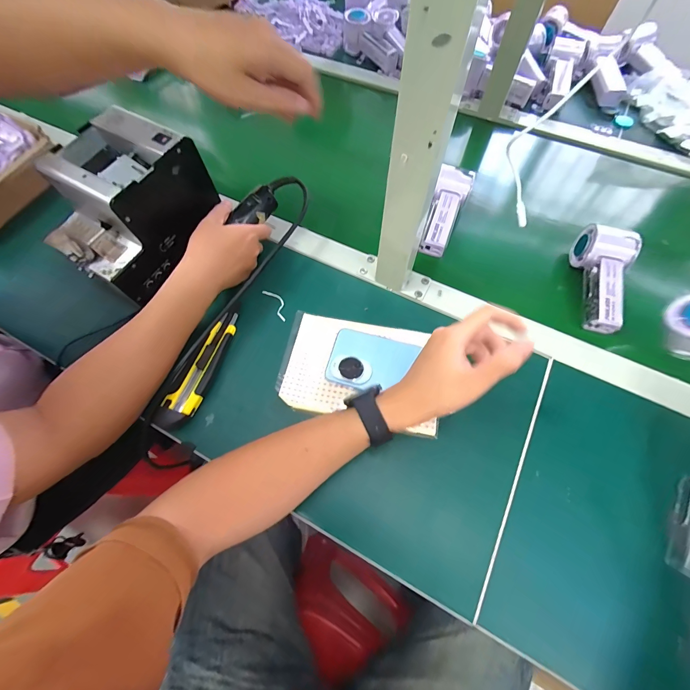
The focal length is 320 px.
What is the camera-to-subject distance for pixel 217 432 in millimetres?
384

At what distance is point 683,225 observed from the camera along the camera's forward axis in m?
1.000

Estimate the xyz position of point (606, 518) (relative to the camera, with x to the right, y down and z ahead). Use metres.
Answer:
(0.270, 0.180, 0.334)

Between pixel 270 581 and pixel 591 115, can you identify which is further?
pixel 591 115

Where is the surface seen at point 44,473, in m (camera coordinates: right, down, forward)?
(-0.289, 0.123, 0.310)

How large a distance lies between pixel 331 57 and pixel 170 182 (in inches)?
24.18

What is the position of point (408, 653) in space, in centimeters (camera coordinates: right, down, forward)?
(8.8, 42.9, 44.9)

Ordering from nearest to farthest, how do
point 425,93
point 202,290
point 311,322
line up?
point 425,93, point 202,290, point 311,322

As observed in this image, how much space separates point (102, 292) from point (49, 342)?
0.118m

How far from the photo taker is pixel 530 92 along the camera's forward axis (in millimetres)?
606

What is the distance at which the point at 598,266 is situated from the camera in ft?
1.420

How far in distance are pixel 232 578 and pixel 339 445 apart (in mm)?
306

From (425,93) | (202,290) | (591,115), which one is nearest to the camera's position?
(425,93)

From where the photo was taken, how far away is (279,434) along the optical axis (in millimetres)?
323

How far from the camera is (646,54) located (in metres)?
0.632

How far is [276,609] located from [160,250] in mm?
510

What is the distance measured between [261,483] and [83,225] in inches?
15.00

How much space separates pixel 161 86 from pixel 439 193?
2.483 ft

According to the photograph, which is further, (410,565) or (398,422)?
(410,565)

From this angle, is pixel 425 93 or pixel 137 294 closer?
pixel 425 93

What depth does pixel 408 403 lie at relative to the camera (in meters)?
0.305

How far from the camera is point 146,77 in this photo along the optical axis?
0.722 metres

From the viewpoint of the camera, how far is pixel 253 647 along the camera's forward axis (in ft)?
1.358
